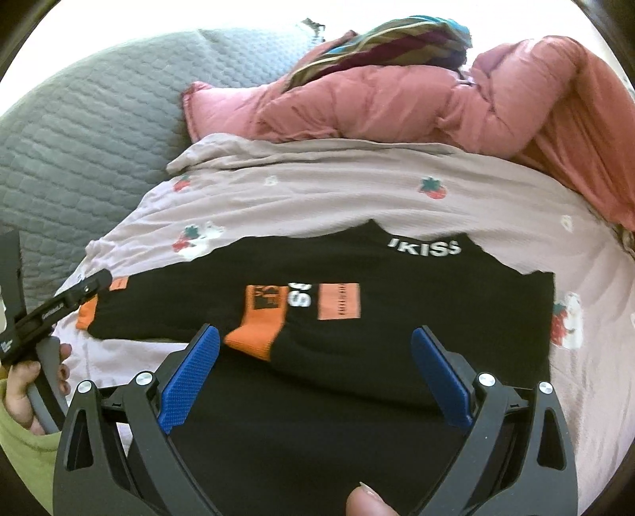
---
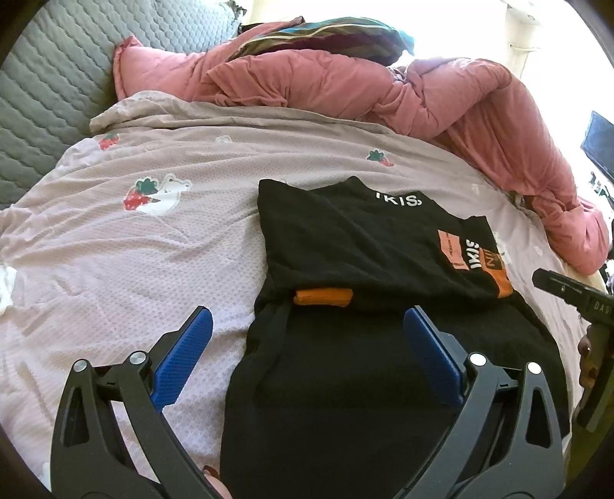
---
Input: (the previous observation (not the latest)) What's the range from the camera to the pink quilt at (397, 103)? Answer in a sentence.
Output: In camera coordinates, the pink quilt at (397, 103) has a depth of 40.0 cm.
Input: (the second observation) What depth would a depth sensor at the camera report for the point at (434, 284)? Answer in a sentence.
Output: By my estimate, the point at (434, 284) is 21.0 cm from the camera.
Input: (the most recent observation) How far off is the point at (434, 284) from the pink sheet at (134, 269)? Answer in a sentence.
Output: The 3D distance between the pink sheet at (134, 269) and the point at (434, 284) comes to 29.7 cm.
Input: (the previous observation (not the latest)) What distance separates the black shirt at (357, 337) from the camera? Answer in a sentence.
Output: In camera coordinates, the black shirt at (357, 337) has a depth of 22.2 cm.
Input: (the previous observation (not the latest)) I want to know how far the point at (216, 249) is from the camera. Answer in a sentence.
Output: The picture puts the point at (216, 249) at a depth of 34.0 cm.
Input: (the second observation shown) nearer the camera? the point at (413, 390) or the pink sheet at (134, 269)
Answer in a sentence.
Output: Depth-wise, of the point at (413, 390) and the pink sheet at (134, 269), the nearer is the point at (413, 390).
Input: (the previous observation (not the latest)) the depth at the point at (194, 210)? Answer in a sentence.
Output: The distance from the camera to the point at (194, 210) comes out to 44.2 cm.
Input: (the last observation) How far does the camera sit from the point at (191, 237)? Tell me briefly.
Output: The point at (191, 237) is at a depth of 23.1 cm.
